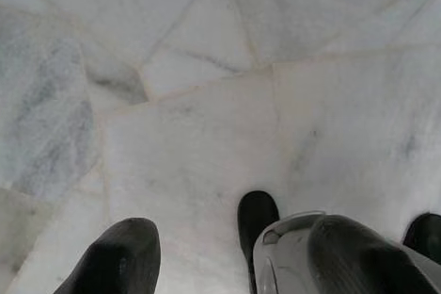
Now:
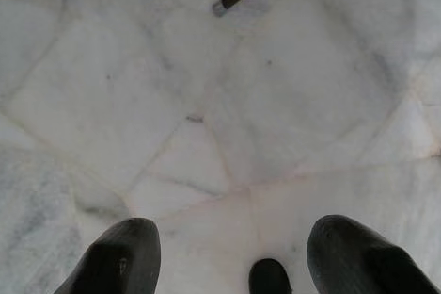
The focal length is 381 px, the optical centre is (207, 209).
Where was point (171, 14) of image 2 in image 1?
out of view
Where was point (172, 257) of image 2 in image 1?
[186, 135]
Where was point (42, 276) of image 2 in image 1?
[52, 149]
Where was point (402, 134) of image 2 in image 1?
out of view
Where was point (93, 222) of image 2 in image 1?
[105, 95]
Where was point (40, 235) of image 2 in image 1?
[50, 106]
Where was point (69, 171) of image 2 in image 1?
[80, 38]
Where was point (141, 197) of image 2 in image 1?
[156, 70]
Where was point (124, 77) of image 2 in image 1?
out of view
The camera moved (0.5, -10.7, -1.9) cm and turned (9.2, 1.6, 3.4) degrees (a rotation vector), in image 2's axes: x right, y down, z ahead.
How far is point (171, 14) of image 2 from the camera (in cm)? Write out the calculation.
Same point in image 1: out of view, so can't triangulate
Estimated depth ≈ 77.4 cm
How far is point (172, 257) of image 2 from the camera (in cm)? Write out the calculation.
Same point in image 1: (186, 135)
Lens distortion: small
Corrected for the turn = (186, 135) rotated by (-9.2, -1.6, -3.4) degrees = (173, 199)
Shift in y = 199 − 257 = -58 px
Pixels from centre = 199 − 209 = -10 px
Depth = (focal length × move down − pixels from centre × move ahead) ÷ shift = (381 × (-10.7) − (-10) × (-1.9)) ÷ (-58) = (-4076.7 − 19) ÷ (-58) = -4095.7 ÷ (-58) = 70.6 cm
